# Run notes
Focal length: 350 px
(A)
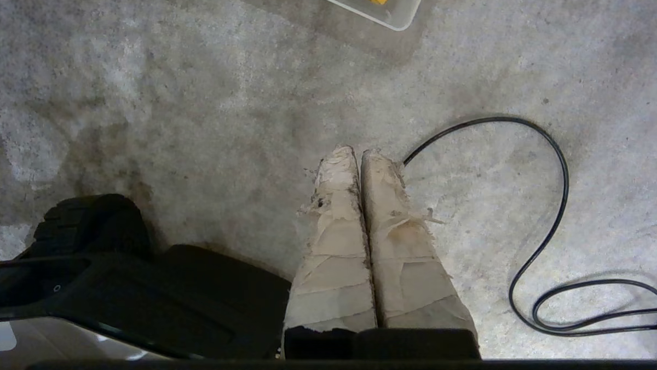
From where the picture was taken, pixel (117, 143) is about forty-seven centimetres away.
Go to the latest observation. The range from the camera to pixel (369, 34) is forty centimetres.
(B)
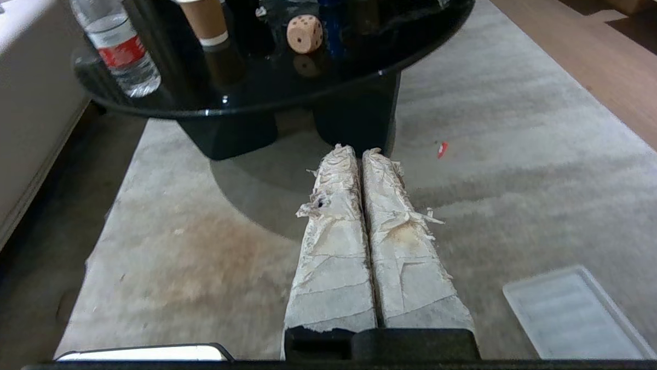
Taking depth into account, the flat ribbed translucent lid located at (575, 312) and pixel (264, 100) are seventy-three centimetres apart.
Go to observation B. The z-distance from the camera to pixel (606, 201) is eighty-six centimetres.
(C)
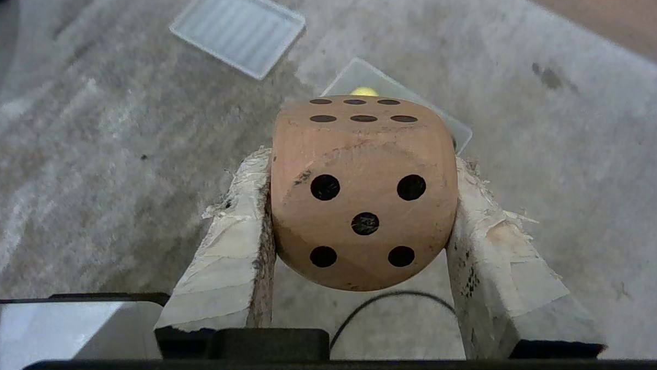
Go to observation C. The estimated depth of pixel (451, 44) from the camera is seventy-eight centimetres.
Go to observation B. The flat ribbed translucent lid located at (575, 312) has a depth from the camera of seventy centimetres.
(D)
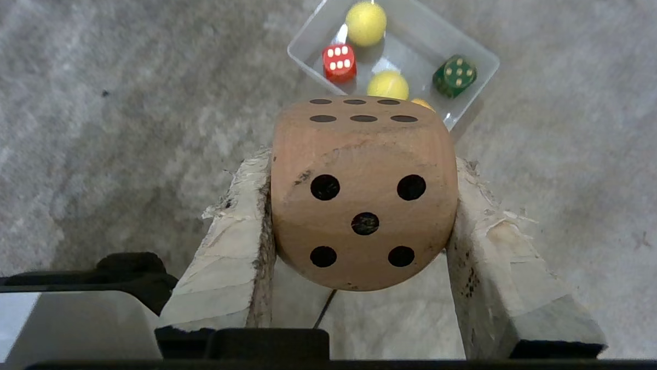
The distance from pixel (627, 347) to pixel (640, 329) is four centimetres.
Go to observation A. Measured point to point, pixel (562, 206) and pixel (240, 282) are forty-five centimetres apart.
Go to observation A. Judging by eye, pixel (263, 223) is fifty-one centimetres from the camera.
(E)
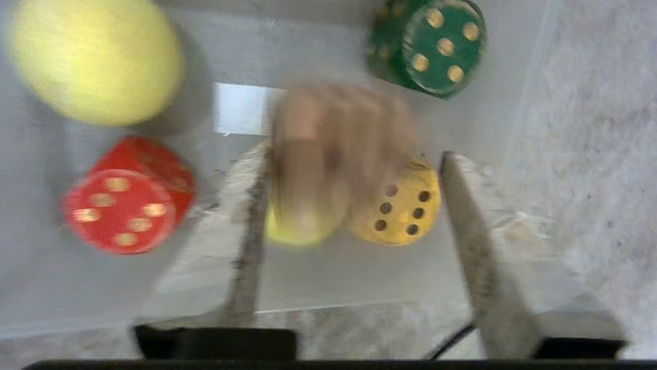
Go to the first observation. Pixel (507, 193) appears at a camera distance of forty-eight centimetres.
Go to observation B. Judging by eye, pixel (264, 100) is fifty-seven centimetres from the camera.
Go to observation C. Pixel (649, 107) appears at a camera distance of seventy-two centimetres.
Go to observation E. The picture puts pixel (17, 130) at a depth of twenty-one centimetres.
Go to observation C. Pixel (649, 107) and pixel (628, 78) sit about seven centimetres from each other.
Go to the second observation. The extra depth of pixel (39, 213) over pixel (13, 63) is sixteen centimetres.
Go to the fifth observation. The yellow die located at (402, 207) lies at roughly twenty-two centimetres from the camera.
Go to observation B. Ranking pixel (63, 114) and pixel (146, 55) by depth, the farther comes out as pixel (63, 114).
